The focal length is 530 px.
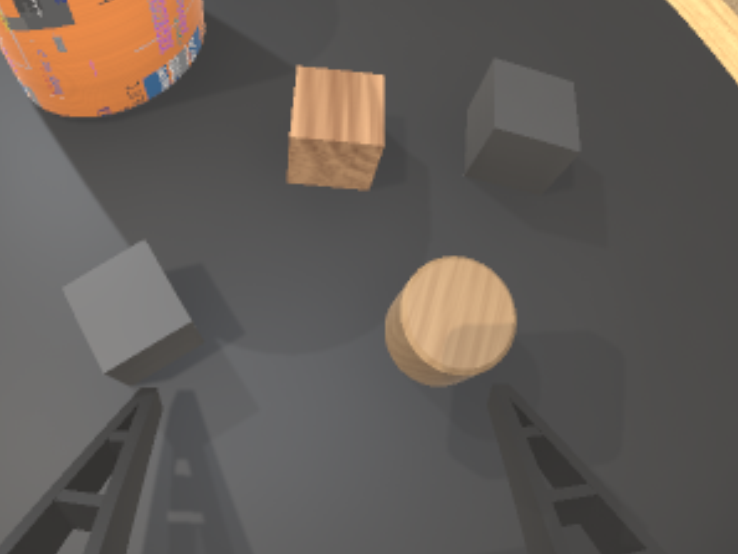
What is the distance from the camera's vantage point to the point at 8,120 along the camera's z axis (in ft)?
0.500

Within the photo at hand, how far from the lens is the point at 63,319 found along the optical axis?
0.445 feet

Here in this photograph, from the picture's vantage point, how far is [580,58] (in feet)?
0.677

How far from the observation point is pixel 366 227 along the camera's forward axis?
0.161 m

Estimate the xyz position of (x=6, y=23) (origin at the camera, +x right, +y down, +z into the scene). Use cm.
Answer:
(-10.0, -7.0, 11.0)

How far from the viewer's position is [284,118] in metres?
0.170

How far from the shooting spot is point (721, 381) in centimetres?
16.7

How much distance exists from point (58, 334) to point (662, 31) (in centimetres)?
30.2

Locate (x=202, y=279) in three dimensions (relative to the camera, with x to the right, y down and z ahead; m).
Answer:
(-0.048, 0.001, 0.147)

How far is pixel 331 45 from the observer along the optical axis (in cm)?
18.4

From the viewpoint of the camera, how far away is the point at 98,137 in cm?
15.6

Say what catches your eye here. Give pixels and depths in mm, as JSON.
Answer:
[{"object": "block", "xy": [336, 127], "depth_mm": 141}, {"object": "cylinder", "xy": [451, 321], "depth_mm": 131}]

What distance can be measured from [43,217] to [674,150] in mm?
245
